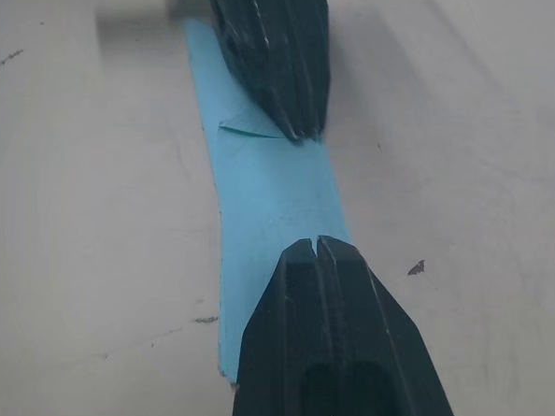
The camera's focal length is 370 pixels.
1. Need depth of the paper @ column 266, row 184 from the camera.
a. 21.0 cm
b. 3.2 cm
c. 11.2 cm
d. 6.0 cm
c.
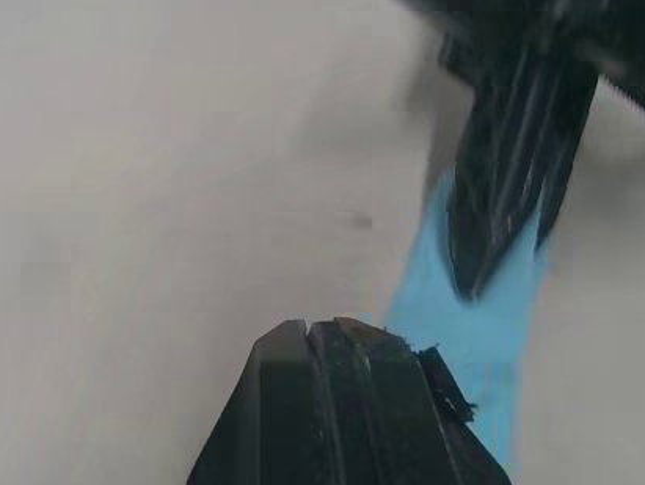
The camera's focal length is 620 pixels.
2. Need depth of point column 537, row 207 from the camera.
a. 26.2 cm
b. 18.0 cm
b.
